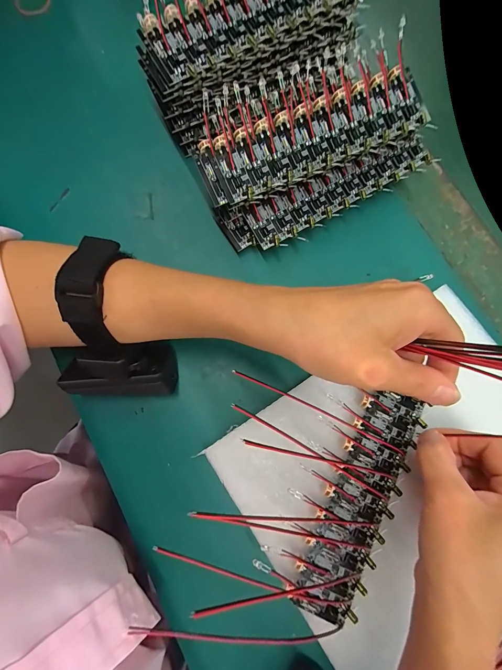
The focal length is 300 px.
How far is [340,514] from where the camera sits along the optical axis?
194 mm

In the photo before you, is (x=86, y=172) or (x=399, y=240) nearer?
(x=399, y=240)

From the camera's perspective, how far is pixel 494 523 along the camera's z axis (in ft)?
0.464

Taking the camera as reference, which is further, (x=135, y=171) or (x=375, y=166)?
(x=135, y=171)

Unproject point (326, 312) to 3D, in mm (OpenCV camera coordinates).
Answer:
(35, -11, 139)

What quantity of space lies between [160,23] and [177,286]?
179 millimetres

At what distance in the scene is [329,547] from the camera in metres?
0.190

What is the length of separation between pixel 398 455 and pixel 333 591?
0.094 meters

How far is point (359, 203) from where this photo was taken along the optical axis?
235mm

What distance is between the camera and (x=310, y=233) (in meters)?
0.230

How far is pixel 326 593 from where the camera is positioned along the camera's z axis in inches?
7.31

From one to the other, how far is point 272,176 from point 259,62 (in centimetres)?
9.2

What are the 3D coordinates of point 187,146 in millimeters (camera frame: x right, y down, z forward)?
(-54, -160, 252)

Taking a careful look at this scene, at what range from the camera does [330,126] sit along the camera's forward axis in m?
0.215

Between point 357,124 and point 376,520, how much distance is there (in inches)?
10.83

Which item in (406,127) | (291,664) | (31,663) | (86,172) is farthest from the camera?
(86,172)

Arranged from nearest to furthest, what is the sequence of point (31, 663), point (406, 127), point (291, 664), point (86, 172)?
point (31, 663) → point (291, 664) → point (406, 127) → point (86, 172)

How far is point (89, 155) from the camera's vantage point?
0.384 m

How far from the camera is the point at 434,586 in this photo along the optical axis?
0.464ft

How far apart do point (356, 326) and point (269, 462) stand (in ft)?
0.393

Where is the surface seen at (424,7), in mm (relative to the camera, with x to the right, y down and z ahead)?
(227, -429, 390)

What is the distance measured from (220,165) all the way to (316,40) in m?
0.134
